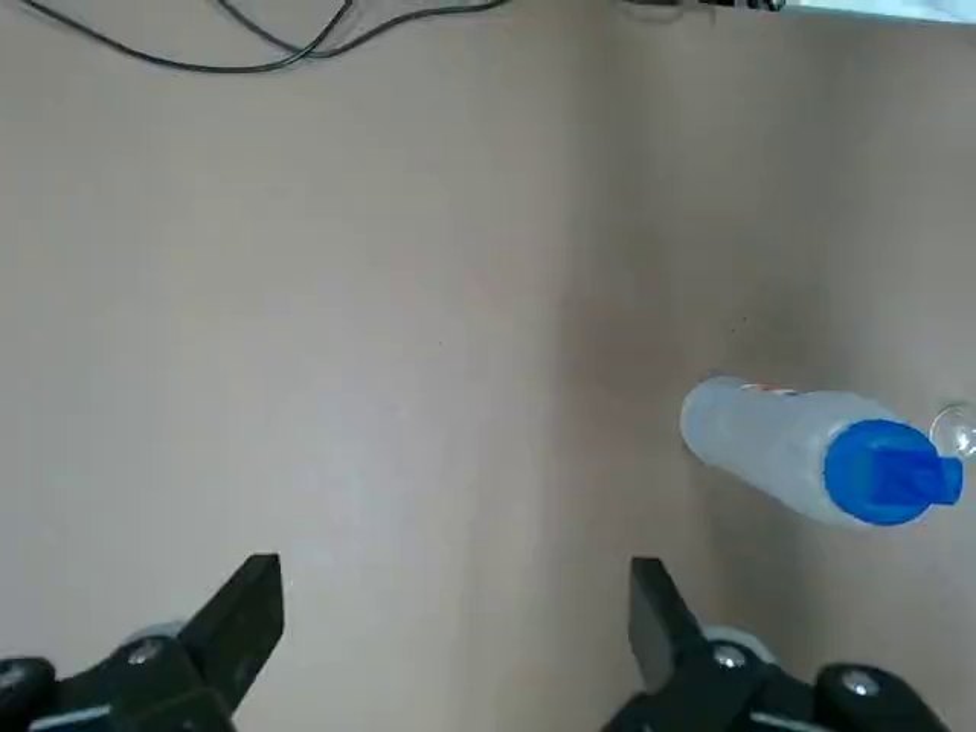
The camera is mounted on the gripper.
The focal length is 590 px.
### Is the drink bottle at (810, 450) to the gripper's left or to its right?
right

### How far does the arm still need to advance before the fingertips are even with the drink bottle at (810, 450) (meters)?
0.222 metres

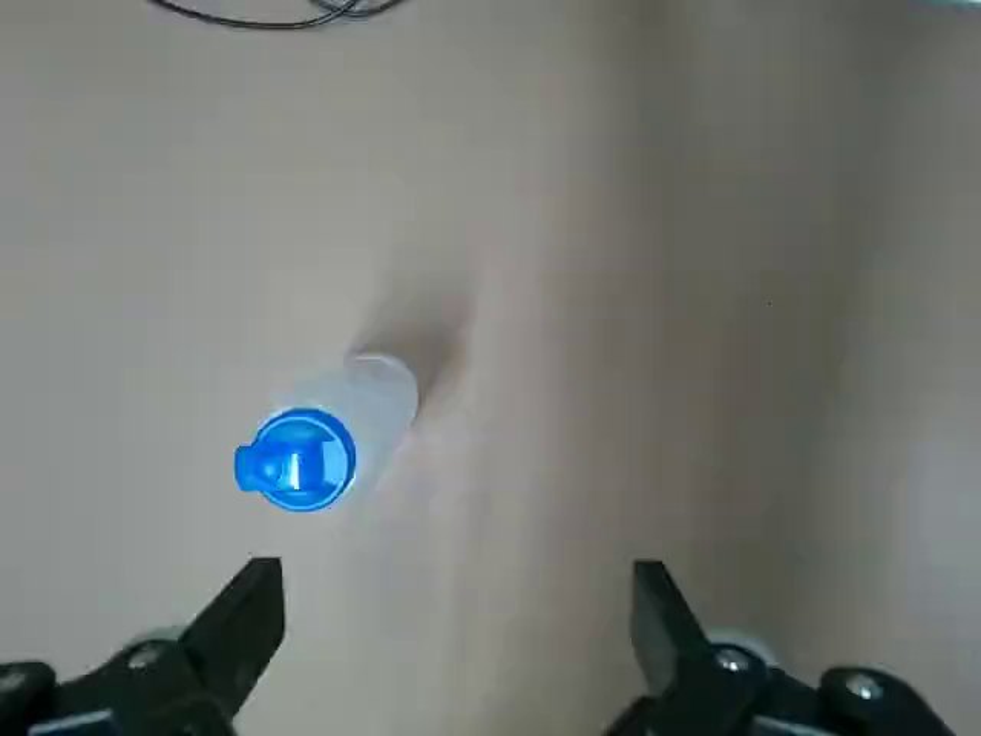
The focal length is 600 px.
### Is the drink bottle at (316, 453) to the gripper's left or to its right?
left

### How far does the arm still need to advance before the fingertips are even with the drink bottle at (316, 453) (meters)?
0.197 metres

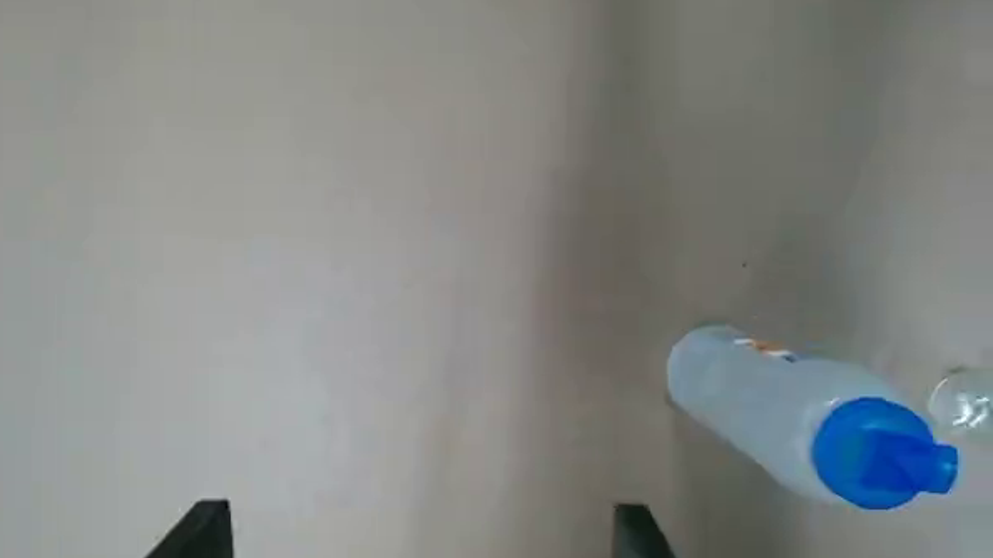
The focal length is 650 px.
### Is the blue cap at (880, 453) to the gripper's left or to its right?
right

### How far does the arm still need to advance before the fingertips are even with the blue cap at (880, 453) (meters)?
0.196 metres

